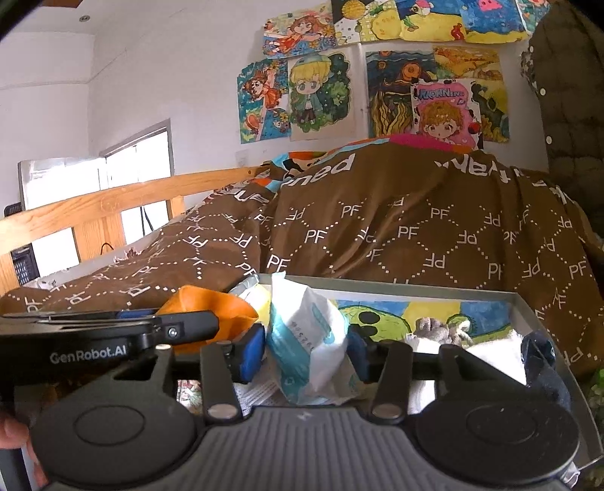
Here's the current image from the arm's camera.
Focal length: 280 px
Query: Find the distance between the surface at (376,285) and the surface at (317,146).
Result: Straight-line distance, the surface at (376,285) to the surface at (317,146): 0.826 metres.
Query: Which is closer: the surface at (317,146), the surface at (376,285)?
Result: Of the surface at (317,146) and the surface at (376,285), the camera is closer to the surface at (376,285).
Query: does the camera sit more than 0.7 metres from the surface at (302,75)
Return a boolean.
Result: True
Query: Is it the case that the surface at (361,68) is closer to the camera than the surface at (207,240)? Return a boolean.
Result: False
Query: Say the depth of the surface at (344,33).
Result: The distance from the camera to the surface at (344,33) is 0.803 metres.
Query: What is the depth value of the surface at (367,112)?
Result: From the viewpoint of this photo, the surface at (367,112) is 0.898 metres away.
